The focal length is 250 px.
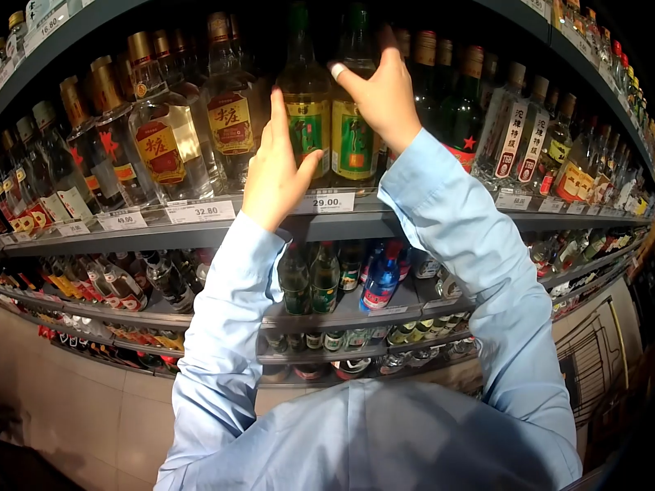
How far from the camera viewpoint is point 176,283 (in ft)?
1.677

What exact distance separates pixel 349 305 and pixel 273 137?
469 millimetres

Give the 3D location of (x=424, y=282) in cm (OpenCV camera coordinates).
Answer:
(27.5, 10.4, 66.6)

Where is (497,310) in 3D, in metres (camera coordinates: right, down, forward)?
(0.199, 0.073, 0.235)

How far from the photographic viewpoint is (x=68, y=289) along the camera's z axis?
49.5 cm

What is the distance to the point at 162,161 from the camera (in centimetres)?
24.6

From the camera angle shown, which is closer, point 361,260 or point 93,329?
point 361,260

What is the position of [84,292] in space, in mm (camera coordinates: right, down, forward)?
(-753, 155, 501)

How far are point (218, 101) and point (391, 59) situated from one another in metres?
0.208

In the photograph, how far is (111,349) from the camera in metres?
0.850

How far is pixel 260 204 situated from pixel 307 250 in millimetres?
240

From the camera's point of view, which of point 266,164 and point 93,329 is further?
point 93,329

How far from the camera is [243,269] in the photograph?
0.847 feet

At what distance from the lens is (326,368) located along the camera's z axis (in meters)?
1.113

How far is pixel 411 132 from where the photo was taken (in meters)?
0.220

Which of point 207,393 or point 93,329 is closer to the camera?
point 207,393

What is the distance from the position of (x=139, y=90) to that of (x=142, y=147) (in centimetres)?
7.5

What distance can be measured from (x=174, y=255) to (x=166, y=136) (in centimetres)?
36.6

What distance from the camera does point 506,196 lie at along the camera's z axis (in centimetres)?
33.9

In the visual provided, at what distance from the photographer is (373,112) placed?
21.8 cm

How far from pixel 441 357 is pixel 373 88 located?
132.0 centimetres

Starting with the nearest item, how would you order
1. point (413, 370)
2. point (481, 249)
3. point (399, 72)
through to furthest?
1. point (399, 72)
2. point (481, 249)
3. point (413, 370)

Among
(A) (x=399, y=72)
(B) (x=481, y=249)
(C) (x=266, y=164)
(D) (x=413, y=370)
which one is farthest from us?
(D) (x=413, y=370)
